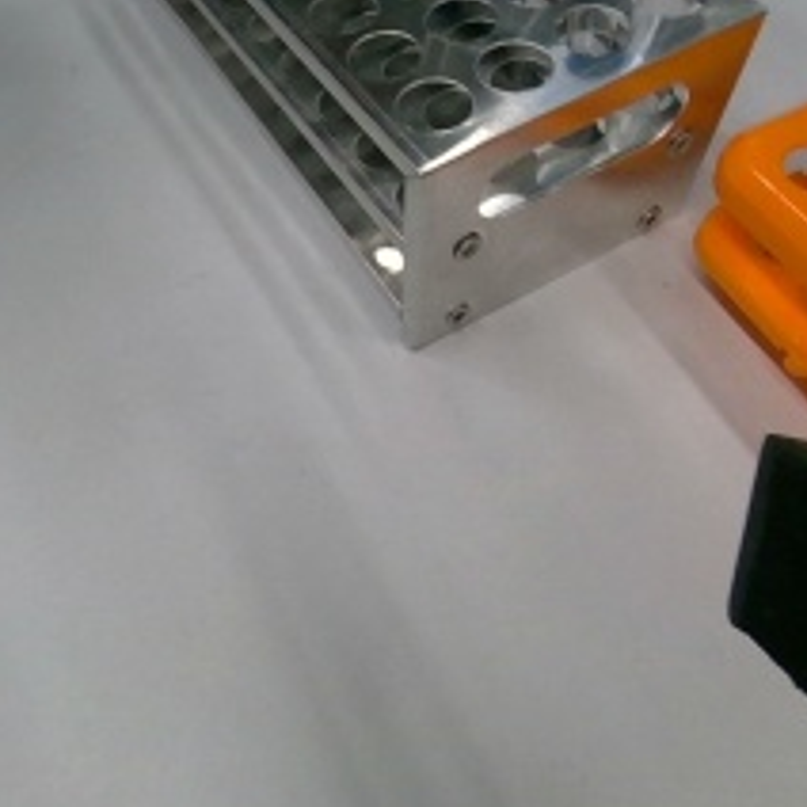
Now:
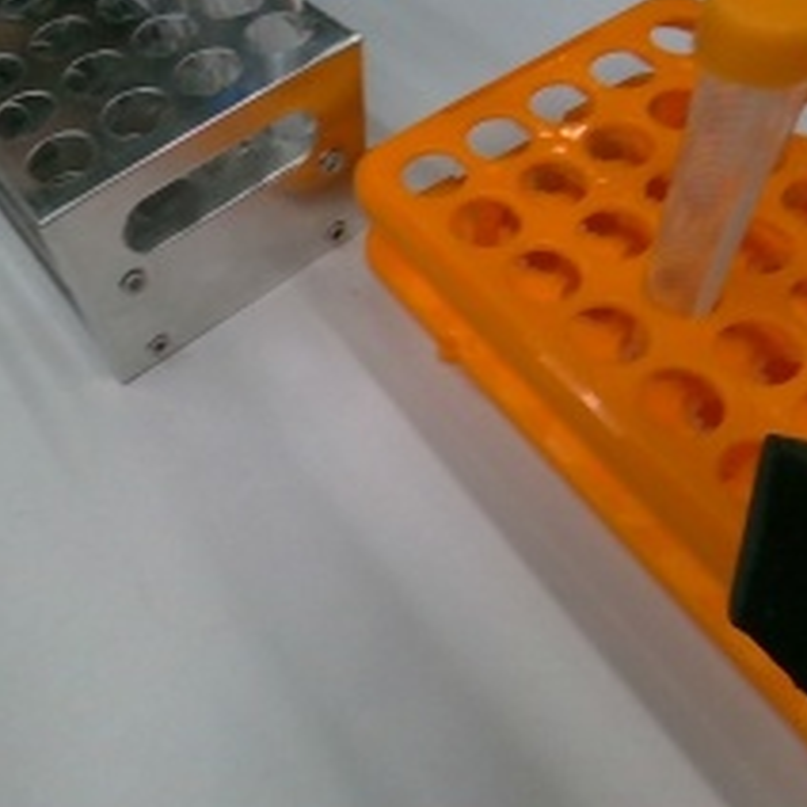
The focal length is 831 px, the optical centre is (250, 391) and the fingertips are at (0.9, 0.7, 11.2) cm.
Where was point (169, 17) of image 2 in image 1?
out of view
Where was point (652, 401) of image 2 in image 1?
out of view
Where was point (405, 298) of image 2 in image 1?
[735, 297]
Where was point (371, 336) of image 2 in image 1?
[684, 333]
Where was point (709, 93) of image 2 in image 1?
out of view
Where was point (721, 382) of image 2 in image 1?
out of view
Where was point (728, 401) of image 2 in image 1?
out of view
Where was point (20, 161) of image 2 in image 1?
[388, 104]
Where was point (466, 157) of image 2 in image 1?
out of view
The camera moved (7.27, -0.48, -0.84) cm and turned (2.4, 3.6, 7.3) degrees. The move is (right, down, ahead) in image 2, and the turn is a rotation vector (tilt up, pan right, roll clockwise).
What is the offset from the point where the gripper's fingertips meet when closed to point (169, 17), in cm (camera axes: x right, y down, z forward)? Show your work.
Match in image 1: out of view, so can't triangulate
Estimated depth ~ 24.2 cm
Right of the camera = (x - centre x) * depth / focal length = (169 - 250) * 24.2 / 831 = -2.4 cm
Down from the camera = (y - centre y) * depth / focal length = (17 - 391) * 24.2 / 831 = -10.9 cm
Offset = (right, down, depth) - fingertips = (-2.4, -10.9, 24.2) - (0.9, 0.7, 11.2) = (-3.3, -11.6, 13.0) cm
Would closing now pinch that exact spot? no
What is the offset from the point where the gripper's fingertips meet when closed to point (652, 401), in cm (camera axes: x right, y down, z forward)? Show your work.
Match in image 1: out of view, so can't triangulate
Estimated depth ~ 18.3 cm
Right of the camera = (x - centre x) * depth / focal length = (652 - 250) * 18.3 / 831 = 8.9 cm
Down from the camera = (y - centre y) * depth / focal length = (401 - 391) * 18.3 / 831 = 0.2 cm
Offset = (right, down, depth) - fingertips = (8.9, 0.2, 18.3) - (0.9, 0.7, 11.2) = (8.0, -0.5, 7.1) cm
Would closing now pinch that exact spot? no
